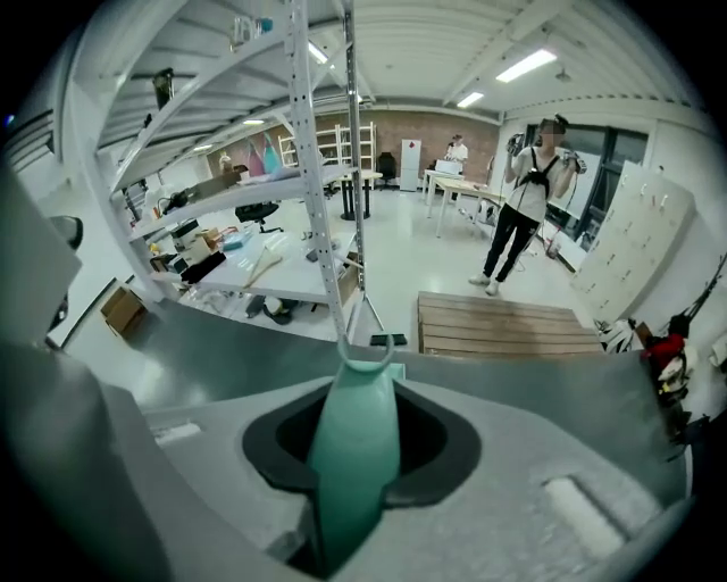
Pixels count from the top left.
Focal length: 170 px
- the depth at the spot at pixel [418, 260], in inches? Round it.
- 78 in
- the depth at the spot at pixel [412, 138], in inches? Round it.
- 148 in
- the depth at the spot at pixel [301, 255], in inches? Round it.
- 36 in
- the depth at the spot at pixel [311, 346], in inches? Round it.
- 34 in
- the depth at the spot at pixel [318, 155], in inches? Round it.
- 14 in
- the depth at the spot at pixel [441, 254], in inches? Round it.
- 83 in
